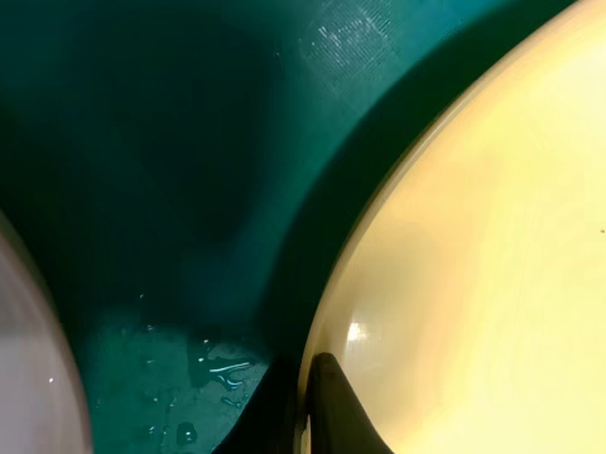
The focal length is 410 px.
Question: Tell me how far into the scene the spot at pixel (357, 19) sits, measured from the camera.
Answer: 7.5 cm

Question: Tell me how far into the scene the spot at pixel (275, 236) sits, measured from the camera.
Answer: 8.8 cm

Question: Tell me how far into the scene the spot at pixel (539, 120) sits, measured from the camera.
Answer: 8.8 cm

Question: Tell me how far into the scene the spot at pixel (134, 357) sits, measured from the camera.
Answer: 9.5 cm

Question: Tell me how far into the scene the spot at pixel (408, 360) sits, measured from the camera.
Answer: 10.4 cm

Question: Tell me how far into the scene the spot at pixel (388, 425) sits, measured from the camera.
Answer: 11.0 cm

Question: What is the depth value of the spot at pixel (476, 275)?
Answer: 9.9 cm

